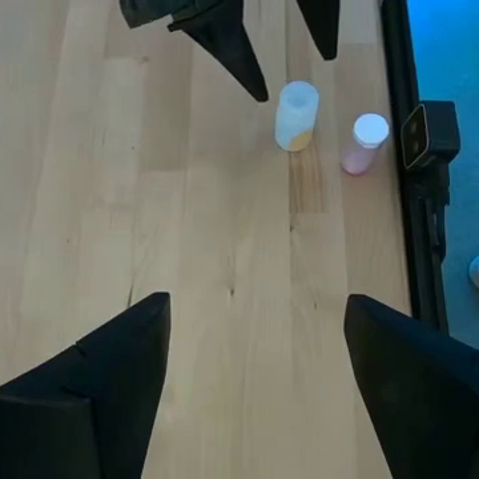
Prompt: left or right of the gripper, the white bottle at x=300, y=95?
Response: Right.

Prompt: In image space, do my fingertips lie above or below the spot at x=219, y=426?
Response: Above.

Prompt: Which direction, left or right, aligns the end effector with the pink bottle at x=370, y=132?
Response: Right.

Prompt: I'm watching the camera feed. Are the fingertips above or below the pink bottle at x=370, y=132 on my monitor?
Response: Below.

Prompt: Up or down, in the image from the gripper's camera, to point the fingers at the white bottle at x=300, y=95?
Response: Up.

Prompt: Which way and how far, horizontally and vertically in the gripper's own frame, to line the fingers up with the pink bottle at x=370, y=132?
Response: Right 10.5 cm, up 2.3 cm.

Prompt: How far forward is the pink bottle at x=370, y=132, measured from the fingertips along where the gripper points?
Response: 24.4 cm.

